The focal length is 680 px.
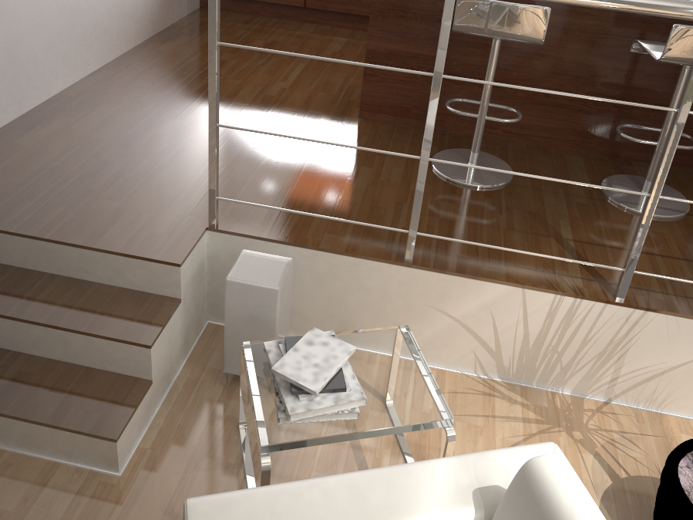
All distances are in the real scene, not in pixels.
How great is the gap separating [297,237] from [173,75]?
1.82 metres

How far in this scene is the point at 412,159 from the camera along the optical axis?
10.6ft

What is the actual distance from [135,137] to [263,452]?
184 centimetres

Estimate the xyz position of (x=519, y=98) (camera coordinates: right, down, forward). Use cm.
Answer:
(88, -82, 336)

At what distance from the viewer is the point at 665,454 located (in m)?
2.49

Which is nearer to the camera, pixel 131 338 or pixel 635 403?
pixel 131 338

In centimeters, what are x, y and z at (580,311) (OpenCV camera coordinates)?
(84, 18, 247)

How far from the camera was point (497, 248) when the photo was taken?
2421 mm

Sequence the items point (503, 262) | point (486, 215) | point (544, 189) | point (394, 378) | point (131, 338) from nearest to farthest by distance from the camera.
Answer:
point (394, 378), point (131, 338), point (503, 262), point (486, 215), point (544, 189)

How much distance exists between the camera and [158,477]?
87.5 inches

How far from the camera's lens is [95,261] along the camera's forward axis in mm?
2433

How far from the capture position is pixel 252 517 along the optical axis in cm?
148

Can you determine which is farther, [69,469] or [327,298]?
[327,298]

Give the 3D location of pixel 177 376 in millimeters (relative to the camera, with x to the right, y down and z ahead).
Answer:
(-620, 419, 2565)

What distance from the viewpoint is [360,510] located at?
1516mm

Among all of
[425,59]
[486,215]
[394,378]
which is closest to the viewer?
[394,378]

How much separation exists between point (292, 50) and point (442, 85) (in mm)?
1447

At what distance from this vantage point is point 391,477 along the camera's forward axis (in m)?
1.59

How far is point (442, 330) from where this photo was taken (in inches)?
104

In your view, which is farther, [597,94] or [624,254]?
[597,94]

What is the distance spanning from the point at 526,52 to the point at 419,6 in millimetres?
571

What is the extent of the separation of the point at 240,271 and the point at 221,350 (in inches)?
19.8

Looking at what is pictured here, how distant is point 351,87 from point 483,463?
2756 mm
